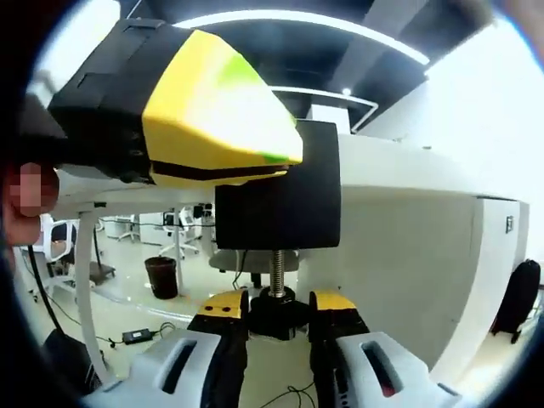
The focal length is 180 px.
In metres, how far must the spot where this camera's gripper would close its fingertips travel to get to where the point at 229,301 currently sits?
0.058

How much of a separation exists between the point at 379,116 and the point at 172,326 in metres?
4.494

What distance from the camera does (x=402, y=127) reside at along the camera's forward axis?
94.98 inches

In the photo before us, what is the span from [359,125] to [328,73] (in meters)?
1.915

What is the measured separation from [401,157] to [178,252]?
4.186 ft

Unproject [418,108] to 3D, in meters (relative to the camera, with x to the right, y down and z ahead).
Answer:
(2.192, -1.521, 1.915)

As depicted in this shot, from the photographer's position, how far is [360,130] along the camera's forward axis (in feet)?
13.087

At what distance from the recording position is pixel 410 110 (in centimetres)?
211.3

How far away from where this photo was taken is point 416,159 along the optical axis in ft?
0.245

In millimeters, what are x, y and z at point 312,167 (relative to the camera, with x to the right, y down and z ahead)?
(12, -14, 66)

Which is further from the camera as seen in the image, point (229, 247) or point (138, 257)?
point (138, 257)

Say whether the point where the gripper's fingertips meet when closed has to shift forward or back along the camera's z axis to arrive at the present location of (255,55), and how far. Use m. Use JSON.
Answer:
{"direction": "forward", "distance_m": 1.855}

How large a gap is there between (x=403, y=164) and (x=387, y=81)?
3418mm

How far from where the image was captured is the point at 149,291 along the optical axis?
1.069 metres

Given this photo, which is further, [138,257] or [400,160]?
[138,257]

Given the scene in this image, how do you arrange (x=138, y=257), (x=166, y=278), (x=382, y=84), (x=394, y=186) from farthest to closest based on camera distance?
(x=382, y=84) > (x=138, y=257) > (x=166, y=278) > (x=394, y=186)

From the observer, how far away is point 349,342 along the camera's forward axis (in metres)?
0.049

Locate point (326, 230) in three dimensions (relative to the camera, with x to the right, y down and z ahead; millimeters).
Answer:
(18, 10, 67)

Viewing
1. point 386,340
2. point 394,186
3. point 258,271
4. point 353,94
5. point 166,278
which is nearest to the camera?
point 386,340

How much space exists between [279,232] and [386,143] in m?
0.065

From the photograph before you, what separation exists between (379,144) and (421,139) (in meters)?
3.001

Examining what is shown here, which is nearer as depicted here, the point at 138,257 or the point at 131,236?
the point at 138,257

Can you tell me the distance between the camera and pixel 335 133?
0.221ft

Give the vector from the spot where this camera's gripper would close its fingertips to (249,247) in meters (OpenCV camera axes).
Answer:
(-0.023, -0.039, -0.063)

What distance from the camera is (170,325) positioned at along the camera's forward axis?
28.78 inches

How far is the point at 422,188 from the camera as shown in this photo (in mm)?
75

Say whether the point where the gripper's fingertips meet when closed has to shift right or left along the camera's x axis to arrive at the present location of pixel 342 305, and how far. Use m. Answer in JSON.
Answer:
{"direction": "right", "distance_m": 0.021}
